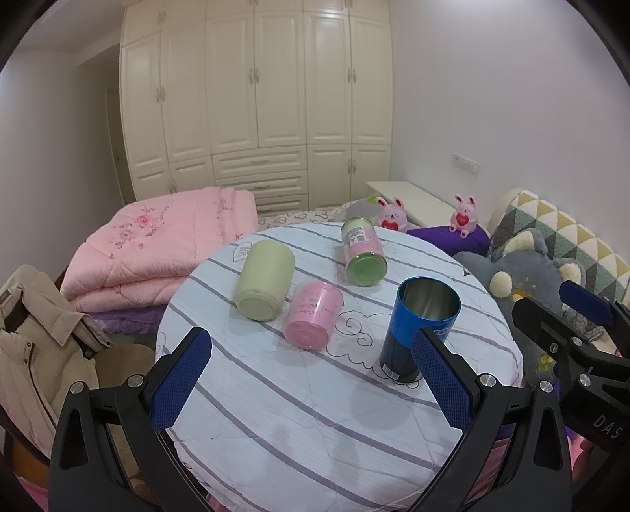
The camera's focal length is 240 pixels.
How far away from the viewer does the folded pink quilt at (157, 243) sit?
0.837 m

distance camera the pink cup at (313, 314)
0.271 m

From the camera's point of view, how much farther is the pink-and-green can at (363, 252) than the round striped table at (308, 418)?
0.154 m

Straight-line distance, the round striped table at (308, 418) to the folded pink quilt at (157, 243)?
0.901 m

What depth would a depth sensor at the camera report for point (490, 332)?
0.278 m

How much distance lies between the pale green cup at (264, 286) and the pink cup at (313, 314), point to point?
0.081 m

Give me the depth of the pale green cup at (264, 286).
0.313 m

